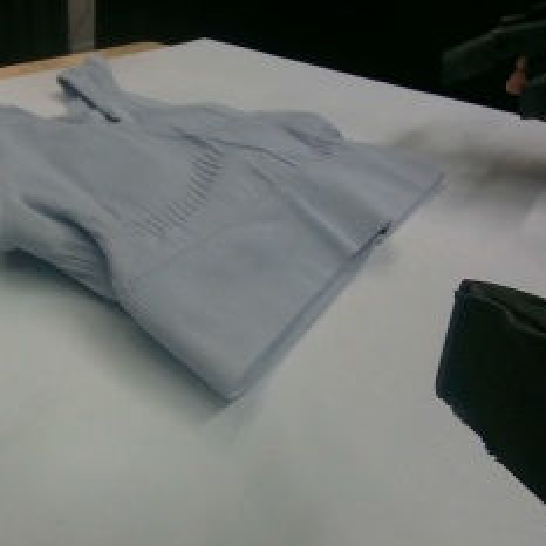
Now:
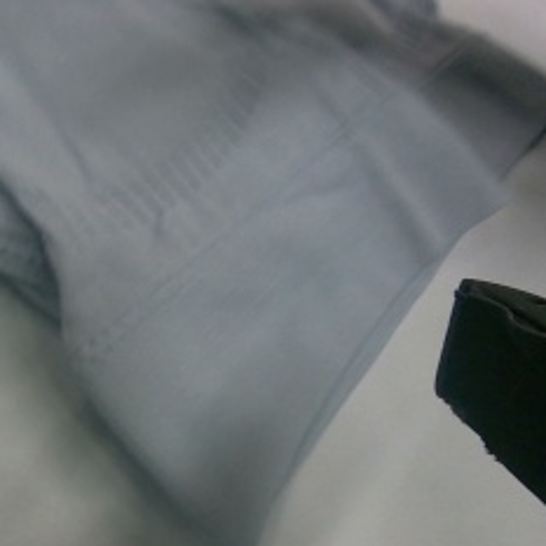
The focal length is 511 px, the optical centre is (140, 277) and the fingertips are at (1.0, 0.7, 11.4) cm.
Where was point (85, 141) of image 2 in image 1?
[113, 203]
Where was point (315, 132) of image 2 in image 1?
[254, 190]
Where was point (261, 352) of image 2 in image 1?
[235, 298]
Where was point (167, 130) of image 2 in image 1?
[161, 194]
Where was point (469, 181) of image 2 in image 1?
[364, 212]
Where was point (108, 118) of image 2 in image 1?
[125, 191]
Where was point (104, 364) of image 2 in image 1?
[137, 293]
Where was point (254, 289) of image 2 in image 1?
[226, 267]
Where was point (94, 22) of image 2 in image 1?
[111, 148]
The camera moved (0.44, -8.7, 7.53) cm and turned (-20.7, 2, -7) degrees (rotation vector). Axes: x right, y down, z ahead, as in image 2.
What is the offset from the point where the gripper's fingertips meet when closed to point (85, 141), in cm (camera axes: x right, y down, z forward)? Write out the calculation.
Same point in image 1: (113, 203)
Lens distortion: small
With the camera's turn undone = (113, 203) rotated by (20.7, -2, 7) degrees = (113, -10)
Parallax in y = -10 - 141 = -151 px
Pixels from centre = -10 - 277 = -287 px
Depth = (focal length * move down - pixels from centre * move ahead) / parallax = (511 * (-8.7) - (-287) * 7.53) / (-151) = (-4445.7 - (-2161.11)) / (-151) = -2284.59 / (-151) = 15.1 cm
Right of the camera = (x - centre x) * depth / focal length = (85 - 140) * 15.1 / 511 = -1.6 cm
Down from the camera = (y - centre y) * depth / focal length = (141 - 277) * 15.1 / 511 = -4.0 cm
From the fingertips = (right, down, depth) - fingertips = (-1.6, -4.0, 15.1) - (1.0, 0.7, 11.4) = (-2.6, -4.7, 3.7) cm
Between the fingers? no
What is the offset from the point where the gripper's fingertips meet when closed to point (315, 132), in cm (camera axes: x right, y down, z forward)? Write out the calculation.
Same point in image 1: (254, 190)
Lens distortion: small
With the camera's turn undone = (254, 190) rotated by (20.7, -2, 7) degrees = (273, -4)
Parallax in y = -4 - 132 = -136 px
Pixels from centre = -4 - 277 = -281 px
Depth = (focal length * move down - pixels from centre * move ahead) / parallax = (511 * (-8.7) - (-281) * 7.53) / (-136) = (-4445.7 - (-2115.93)) / (-136) = -2329.77 / (-136) = 17.1 cm
Right of the camera = (x - centre x) * depth / focal length = (315 - 140) * 17.1 / 511 = 5.9 cm
Down from the camera = (y - centre y) * depth / focal length = (132 - 277) * 17.1 / 511 = -4.9 cm
From the fingertips = (right, down, depth) - fingertips = (5.9, -4.9, 17.1) - (1.0, 0.7, 11.4) = (4.9, -5.6, 5.7) cm
Between the fingers? no
